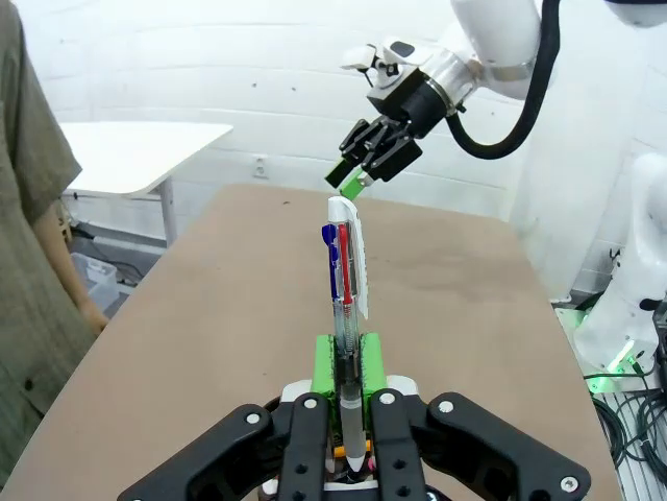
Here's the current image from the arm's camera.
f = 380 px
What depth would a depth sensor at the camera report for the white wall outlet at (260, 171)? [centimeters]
177.0 centimetres

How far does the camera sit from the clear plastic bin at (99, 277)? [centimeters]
166.6 centimetres

